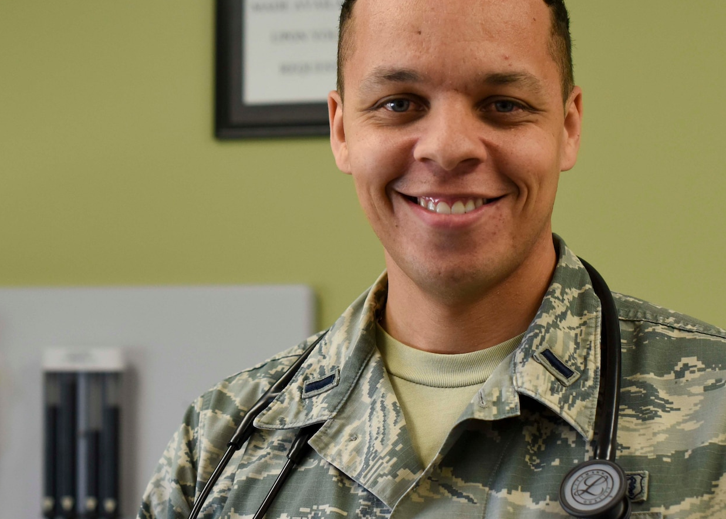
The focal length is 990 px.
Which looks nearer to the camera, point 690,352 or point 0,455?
point 690,352

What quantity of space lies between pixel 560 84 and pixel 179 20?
85 cm

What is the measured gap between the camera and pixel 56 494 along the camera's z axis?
4.92 ft

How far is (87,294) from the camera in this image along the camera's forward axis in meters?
1.53

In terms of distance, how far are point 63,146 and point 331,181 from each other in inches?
17.4

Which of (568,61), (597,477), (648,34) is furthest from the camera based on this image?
(648,34)

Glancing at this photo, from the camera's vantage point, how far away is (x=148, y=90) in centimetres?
157

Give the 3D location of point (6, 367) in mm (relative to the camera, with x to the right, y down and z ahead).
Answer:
(-568, 172, 1544)

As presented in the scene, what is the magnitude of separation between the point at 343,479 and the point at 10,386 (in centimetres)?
83

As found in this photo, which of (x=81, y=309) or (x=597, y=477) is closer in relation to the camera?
(x=597, y=477)

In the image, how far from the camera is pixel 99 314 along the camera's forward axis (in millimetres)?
1531

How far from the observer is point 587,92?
1500mm

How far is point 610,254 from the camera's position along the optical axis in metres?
1.49

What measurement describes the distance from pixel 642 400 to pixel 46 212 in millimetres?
1054

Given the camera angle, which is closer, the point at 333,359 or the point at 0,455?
the point at 333,359

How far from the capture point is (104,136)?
1.57 m

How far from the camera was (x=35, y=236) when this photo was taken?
158 cm

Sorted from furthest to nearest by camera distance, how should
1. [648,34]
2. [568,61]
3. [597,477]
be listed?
[648,34] > [568,61] > [597,477]

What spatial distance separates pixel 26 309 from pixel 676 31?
108 cm

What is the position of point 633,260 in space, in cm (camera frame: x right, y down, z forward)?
(40, 0, 149)

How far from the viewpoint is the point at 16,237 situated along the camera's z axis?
1.58 meters

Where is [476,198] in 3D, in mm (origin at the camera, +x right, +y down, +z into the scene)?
(97, -52, 854)

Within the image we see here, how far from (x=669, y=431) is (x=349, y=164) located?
36 cm
